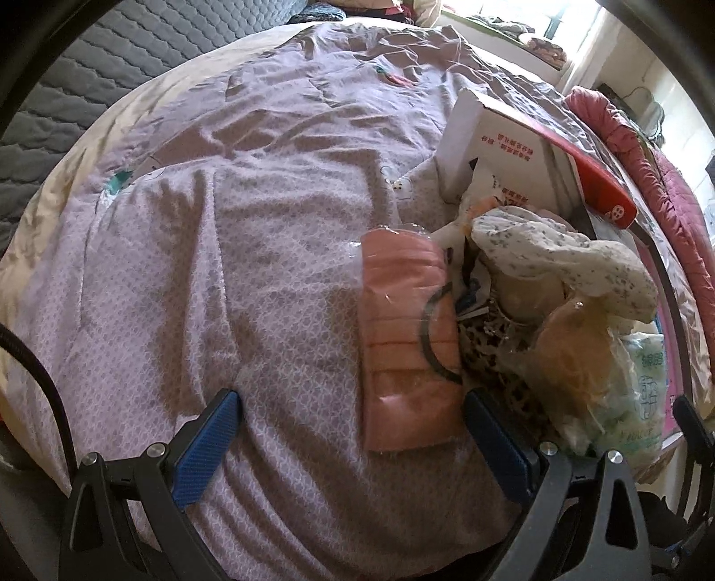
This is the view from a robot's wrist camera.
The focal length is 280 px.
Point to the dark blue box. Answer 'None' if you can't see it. None
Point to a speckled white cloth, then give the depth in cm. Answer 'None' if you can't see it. [558, 250], 7.2 cm
